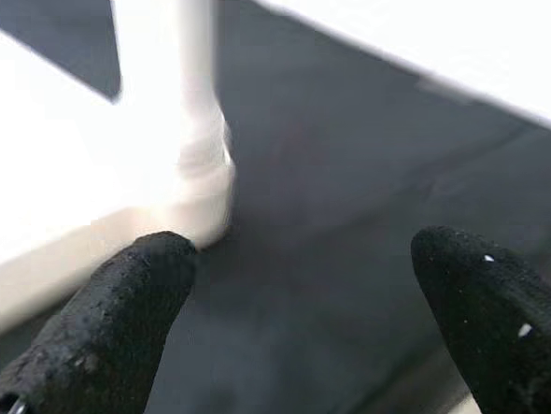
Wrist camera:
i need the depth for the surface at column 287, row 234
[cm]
21.7 cm, roughly.
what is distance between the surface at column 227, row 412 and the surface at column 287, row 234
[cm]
roughly 10.0 cm
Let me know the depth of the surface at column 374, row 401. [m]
About 0.156 m from the camera.
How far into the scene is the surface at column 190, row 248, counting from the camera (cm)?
The surface at column 190, row 248 sits about 9.9 cm away.
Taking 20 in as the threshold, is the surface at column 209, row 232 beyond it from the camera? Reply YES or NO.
NO
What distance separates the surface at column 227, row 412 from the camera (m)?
Depth: 0.142 m.
